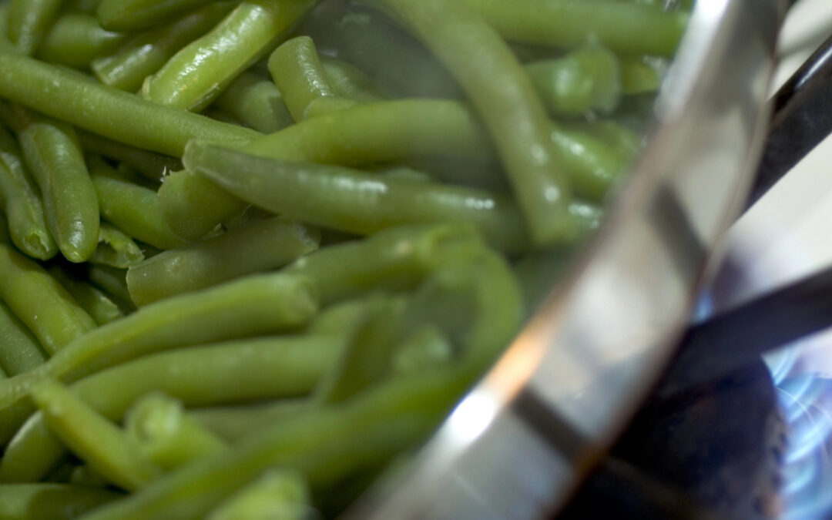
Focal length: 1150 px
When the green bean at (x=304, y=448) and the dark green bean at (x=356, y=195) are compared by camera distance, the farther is the dark green bean.
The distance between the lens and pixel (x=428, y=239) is 189 millimeters.
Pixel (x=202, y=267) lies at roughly 247 millimeters from the camera.
